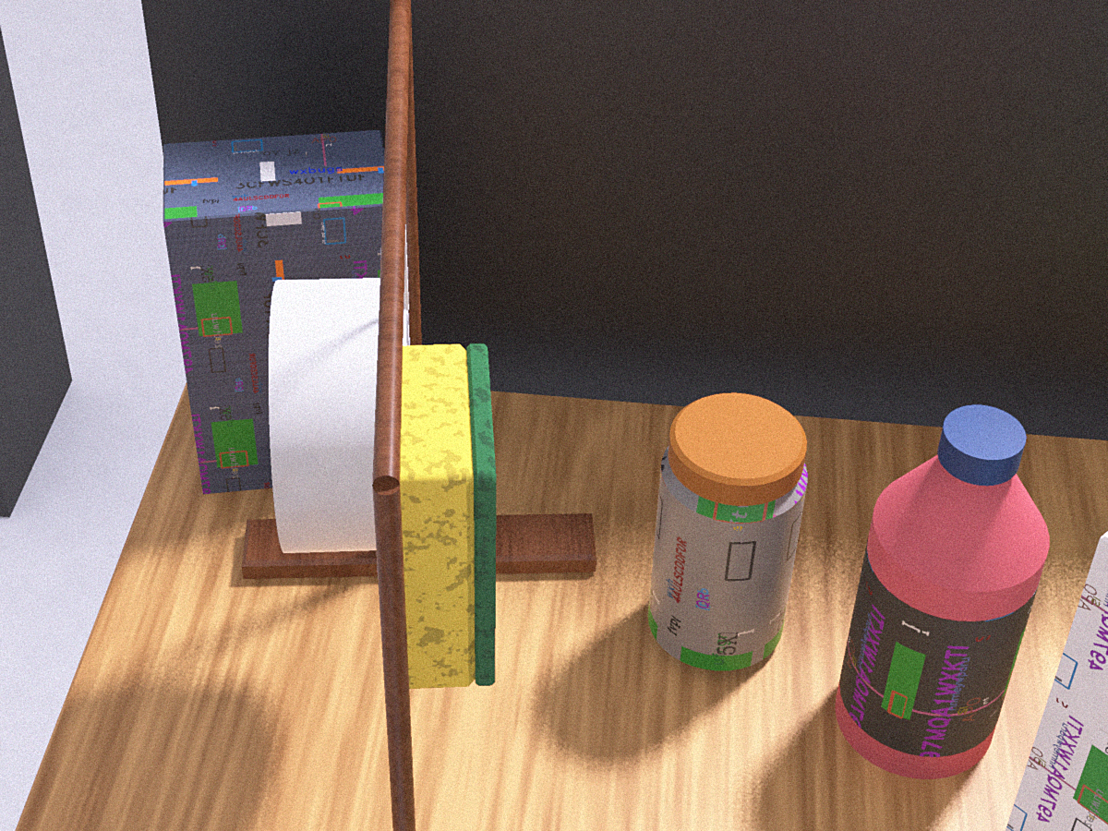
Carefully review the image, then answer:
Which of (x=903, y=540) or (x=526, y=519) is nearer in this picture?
(x=903, y=540)

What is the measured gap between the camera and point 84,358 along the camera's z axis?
2.17 m

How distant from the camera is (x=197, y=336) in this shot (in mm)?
789

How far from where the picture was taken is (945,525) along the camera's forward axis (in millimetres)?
662

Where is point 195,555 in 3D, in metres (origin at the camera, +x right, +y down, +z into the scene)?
(-0.165, 0.064, 0.823)

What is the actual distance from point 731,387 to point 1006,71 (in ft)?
0.74

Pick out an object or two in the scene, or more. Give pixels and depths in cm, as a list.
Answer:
- bottle (943, 602): 67.0 cm

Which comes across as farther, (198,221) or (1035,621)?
(1035,621)

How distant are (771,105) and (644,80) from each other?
0.196ft

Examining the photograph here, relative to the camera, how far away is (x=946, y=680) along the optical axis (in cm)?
69.7

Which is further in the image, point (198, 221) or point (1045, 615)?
point (1045, 615)

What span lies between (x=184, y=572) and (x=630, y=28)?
0.32 metres

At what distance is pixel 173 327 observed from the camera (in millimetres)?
2222

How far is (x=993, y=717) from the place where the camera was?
0.73 m

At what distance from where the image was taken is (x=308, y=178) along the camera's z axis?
2.532 ft

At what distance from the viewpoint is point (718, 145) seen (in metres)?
0.84

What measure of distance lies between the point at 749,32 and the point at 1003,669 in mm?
303

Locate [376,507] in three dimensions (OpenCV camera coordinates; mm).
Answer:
(-44, 23, 448)
